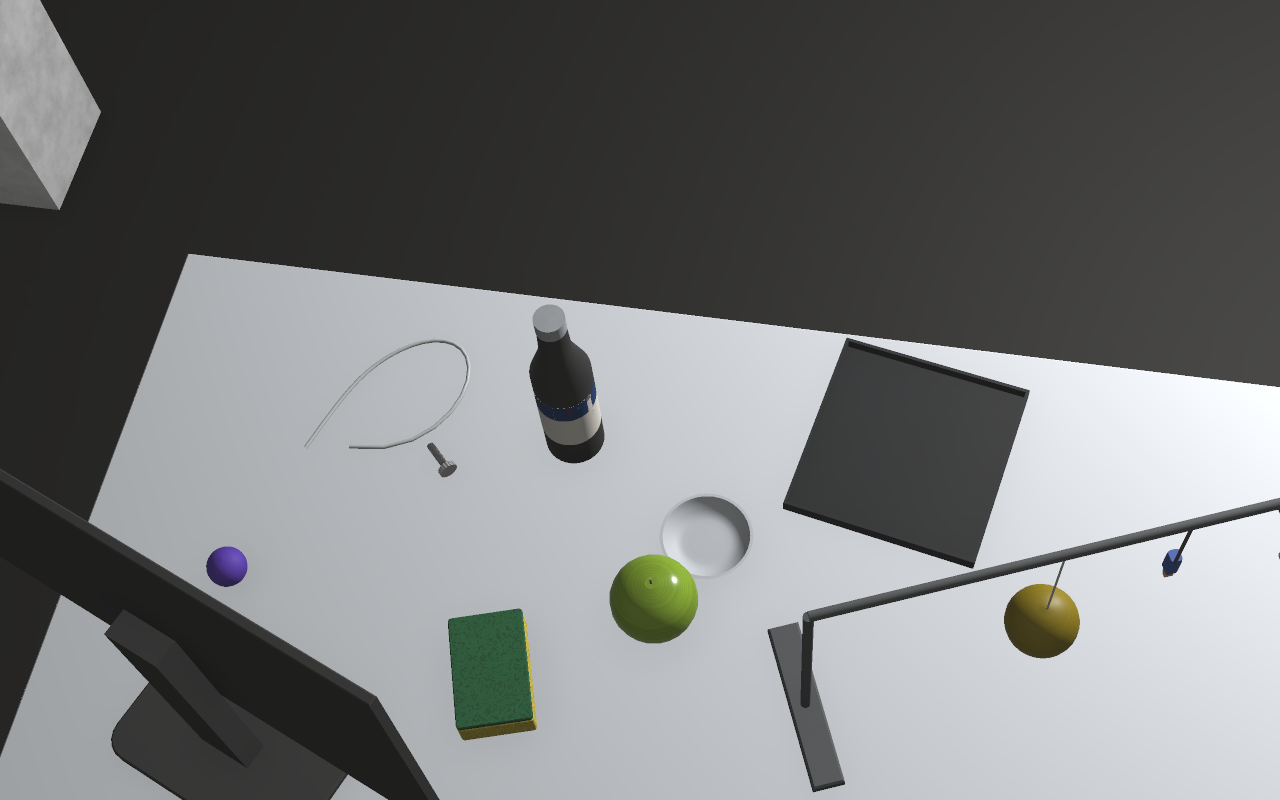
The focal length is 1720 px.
- How far is the bolt seen at <444, 464> to the plug seen at <1170, 564>? Round it.
- I get 2 feet.
- Which of these is closer to the viewer: the surface at <914, 334> or the bolt seen at <444, 464>?
- I'd say the bolt seen at <444, 464>.
- The plug seen at <1170, 564> or the tray seen at <907, 452>: which one is nearer the camera?
- I'd say the plug.
- Which sits further from the lens, the surface at <203, 742> or the surface at <1019, 341>?
- Looks like the surface at <1019, 341>.
